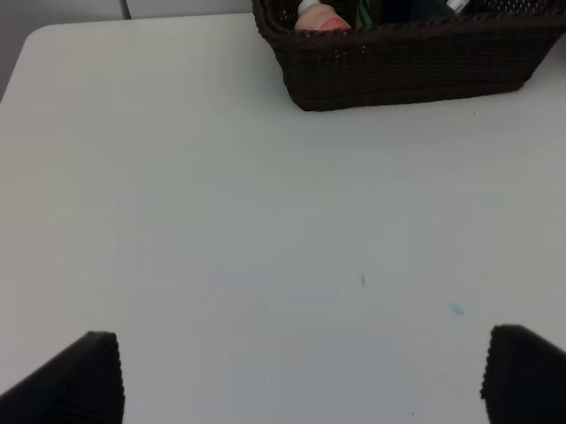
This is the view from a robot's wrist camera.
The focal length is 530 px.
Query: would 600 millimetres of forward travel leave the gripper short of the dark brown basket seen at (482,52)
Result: No
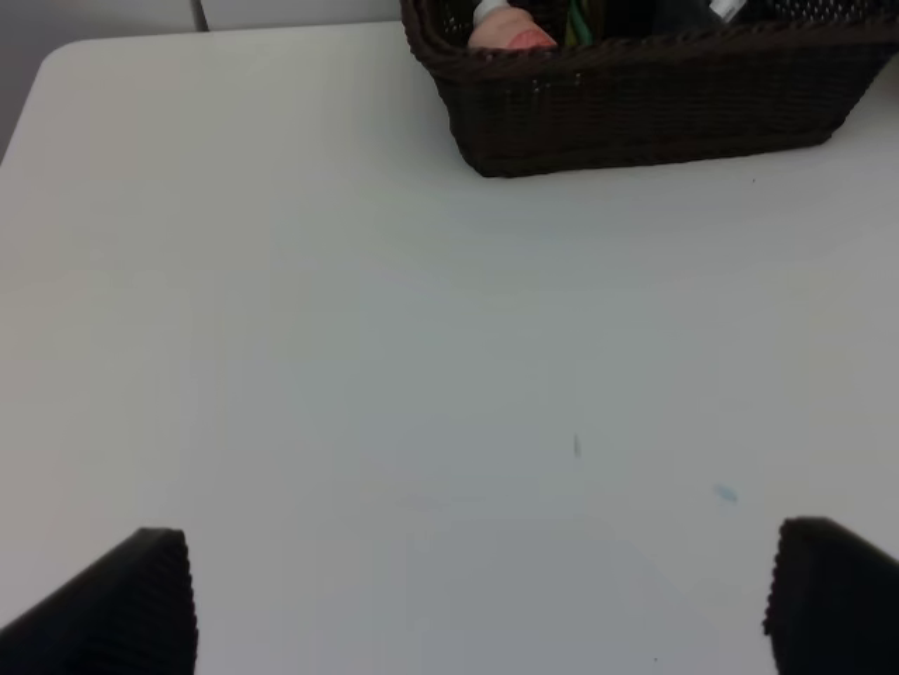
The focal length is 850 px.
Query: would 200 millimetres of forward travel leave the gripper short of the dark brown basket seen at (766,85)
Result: Yes
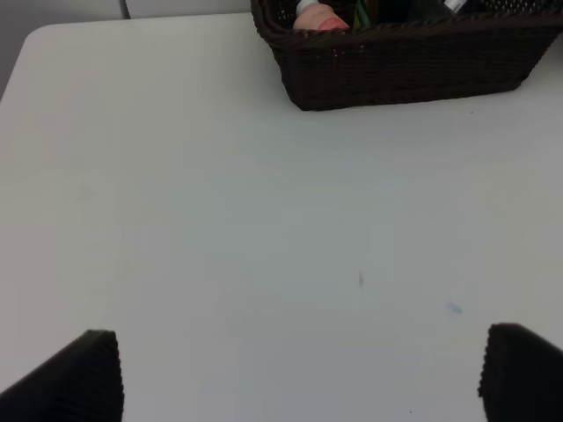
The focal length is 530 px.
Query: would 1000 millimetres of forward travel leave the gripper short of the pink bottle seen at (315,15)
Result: No
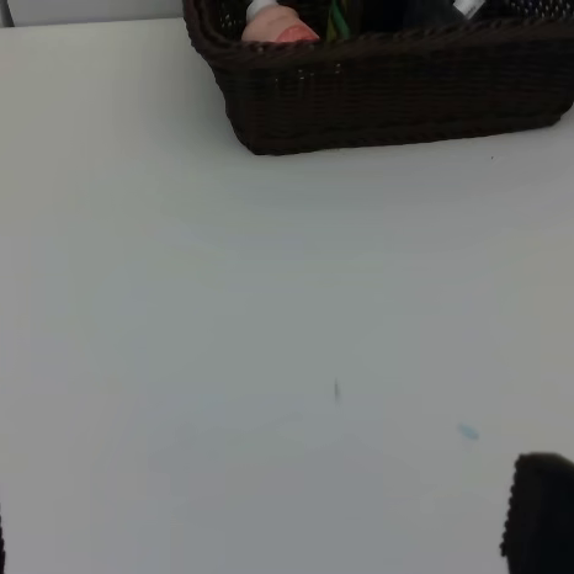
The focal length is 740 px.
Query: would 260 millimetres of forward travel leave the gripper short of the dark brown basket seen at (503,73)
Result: Yes
